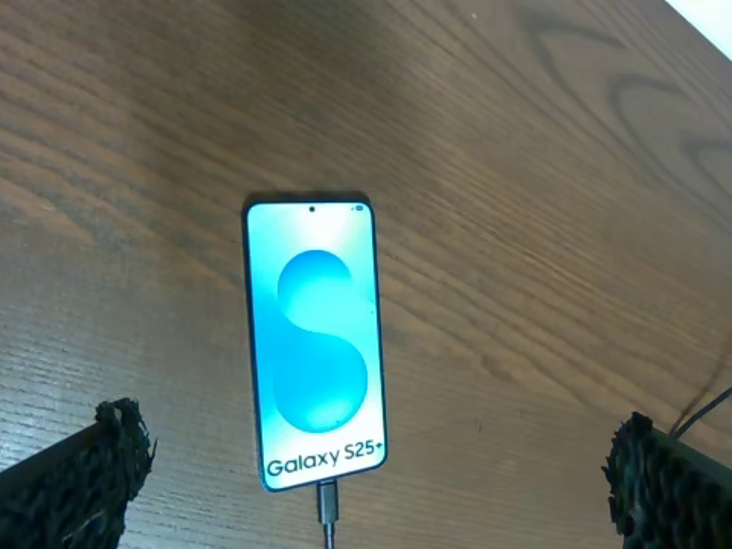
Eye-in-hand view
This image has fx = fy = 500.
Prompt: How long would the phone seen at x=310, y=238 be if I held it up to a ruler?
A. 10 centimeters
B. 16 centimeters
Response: B

